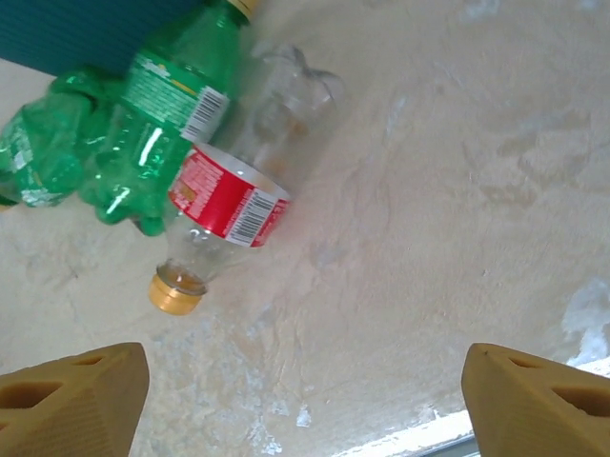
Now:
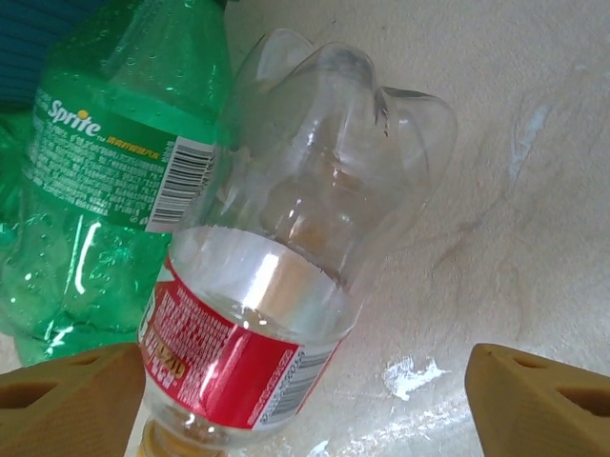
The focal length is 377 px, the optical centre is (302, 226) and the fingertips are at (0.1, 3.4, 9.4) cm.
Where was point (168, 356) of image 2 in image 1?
[186, 191]
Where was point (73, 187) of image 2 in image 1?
[149, 103]
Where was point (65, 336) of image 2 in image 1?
[125, 197]
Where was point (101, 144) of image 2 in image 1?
[168, 83]
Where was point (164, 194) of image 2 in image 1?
[194, 117]
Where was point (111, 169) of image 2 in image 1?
[170, 97]
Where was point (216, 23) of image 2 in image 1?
[234, 33]
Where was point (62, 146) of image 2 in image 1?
[147, 82]
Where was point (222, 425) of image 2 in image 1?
[208, 229]
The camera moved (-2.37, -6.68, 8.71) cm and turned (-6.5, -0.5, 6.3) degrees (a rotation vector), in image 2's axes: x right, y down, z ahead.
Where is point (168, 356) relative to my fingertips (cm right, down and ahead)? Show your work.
Same point in image 1: (186, 191)
Lens distortion: small
Without the rotation = (186, 191) rotated by (6.5, 0.5, -6.3) degrees = (182, 161)
Parallax in y = 161 - 356 = -195 px
Pixels from centre = 161 - 226 = -65 px
Depth = (focal length * move down - pixels from centre * move ahead) / parallax = (377 * (-6.68) - (-65) * 8.71) / (-195) = (-2518.36 - (-566.15)) / (-195) = -1952.21 / (-195) = 10.0 cm
Right of the camera = (x - centre x) * depth / focal length = (168 - 302) * 10.0 / 377 = -3.6 cm
Down from the camera = (y - centre y) * depth / focal length = (356 - 226) * 10.0 / 377 = 3.4 cm
From the fingertips = (right, down, depth) - fingertips = (-3.6, 3.4, 10.0) - (0.1, 3.4, 9.4) = (-3.7, 0.0, 0.6) cm
Between the fingers? maybe
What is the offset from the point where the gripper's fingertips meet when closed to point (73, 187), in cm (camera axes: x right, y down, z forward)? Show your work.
Same point in image 1: (149, 103)
Lens distortion: small
Without the rotation = (149, 103) rotated by (6.5, 0.5, -6.3) degrees = (131, 73)
Parallax in y = 73 - 187 = -114 px
Pixels from centre = 73 - 226 = -153 px
Depth = (focal length * move down - pixels from centre * move ahead) / parallax = (377 * (-6.68) - (-153) * 8.71) / (-114) = (-2518.36 - (-1332.63)) / (-114) = -1185.73 / (-114) = 10.4 cm
Right of the camera = (x - centre x) * depth / focal length = (73 - 302) * 10.4 / 377 = -6.3 cm
Down from the camera = (y - centre y) * depth / focal length = (187 - 226) * 10.4 / 377 = -1.1 cm
From the fingertips = (right, down, depth) - fingertips = (-6.3, -1.1, 10.4) - (0.1, 3.4, 9.4) = (-6.4, -4.5, 1.0) cm
Between the fingers? no
